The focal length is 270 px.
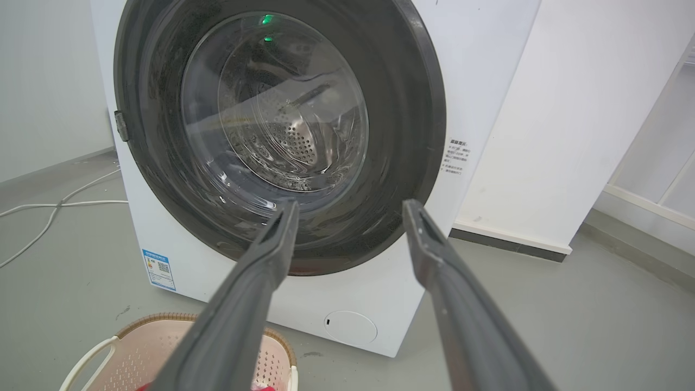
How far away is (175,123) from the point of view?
43.7cm

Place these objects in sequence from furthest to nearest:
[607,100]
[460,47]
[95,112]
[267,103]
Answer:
[95,112] > [607,100] > [267,103] > [460,47]

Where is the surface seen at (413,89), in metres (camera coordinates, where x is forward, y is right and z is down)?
(0.316, 0.079, -0.121)

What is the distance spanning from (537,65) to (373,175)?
2.591ft

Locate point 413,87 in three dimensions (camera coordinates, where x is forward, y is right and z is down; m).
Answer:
(0.315, 0.079, -0.123)

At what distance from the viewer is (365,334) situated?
23.10 inches

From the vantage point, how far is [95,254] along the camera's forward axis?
0.771 metres

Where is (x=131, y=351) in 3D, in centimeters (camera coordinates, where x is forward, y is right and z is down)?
(44.7, -37.2, 27.6)

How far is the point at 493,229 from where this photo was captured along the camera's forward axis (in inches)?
43.00

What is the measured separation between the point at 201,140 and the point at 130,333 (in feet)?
1.157

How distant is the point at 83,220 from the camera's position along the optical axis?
899 millimetres

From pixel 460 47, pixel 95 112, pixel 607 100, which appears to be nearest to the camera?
pixel 460 47

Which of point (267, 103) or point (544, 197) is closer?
point (267, 103)

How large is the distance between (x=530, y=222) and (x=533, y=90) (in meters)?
0.506

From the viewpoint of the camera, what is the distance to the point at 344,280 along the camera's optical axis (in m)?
0.526

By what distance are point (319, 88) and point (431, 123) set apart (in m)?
0.182

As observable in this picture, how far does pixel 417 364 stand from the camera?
619 mm

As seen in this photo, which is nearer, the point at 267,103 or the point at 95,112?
the point at 267,103

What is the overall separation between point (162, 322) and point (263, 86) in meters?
0.453

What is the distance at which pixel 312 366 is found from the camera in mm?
583

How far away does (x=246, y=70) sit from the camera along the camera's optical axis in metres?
0.422

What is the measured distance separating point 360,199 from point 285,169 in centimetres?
16.3

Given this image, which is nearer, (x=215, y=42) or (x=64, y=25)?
(x=215, y=42)
